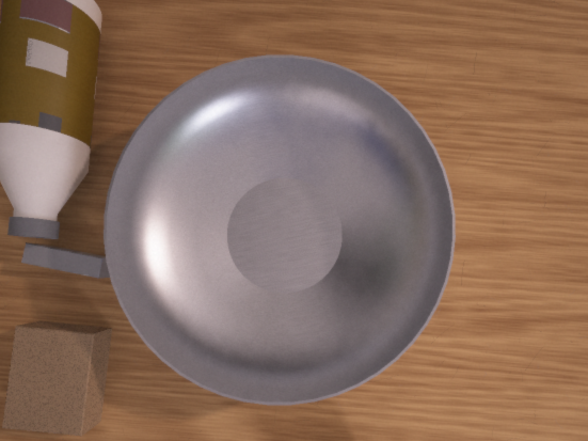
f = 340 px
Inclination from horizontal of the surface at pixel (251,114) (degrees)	36
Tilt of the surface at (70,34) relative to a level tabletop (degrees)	58
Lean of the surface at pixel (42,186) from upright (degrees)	41
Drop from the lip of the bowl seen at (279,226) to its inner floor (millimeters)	60
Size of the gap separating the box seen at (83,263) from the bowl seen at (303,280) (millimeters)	36
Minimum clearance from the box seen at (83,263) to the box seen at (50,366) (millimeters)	41
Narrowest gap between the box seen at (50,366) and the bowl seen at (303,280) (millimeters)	52
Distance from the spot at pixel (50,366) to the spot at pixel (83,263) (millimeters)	80
